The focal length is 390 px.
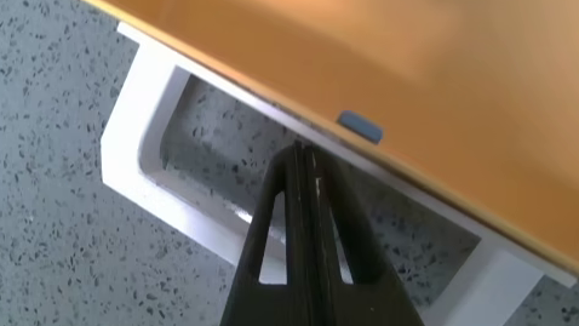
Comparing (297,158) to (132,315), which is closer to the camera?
(297,158)

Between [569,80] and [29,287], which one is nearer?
[569,80]

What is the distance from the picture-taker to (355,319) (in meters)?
0.070

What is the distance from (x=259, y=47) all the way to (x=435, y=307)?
115mm

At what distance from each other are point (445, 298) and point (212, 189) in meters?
0.100

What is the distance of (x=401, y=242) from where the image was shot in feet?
0.530

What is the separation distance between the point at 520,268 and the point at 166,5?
0.158 meters

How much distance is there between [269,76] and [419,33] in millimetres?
59

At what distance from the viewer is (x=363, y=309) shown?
2.83 inches

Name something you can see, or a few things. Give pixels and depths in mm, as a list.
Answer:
- white handle [147,125]: 136 mm

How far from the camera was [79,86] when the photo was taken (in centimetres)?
17.7

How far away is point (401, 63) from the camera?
0.154 m

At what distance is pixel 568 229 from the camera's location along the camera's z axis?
0.485ft

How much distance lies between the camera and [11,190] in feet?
0.614

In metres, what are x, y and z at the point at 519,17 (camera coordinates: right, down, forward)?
(0.083, -0.052, 0.147)

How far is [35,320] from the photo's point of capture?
7.53 inches

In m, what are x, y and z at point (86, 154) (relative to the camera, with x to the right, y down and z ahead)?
(-0.095, -0.004, 0.179)

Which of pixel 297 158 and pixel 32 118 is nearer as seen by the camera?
pixel 297 158
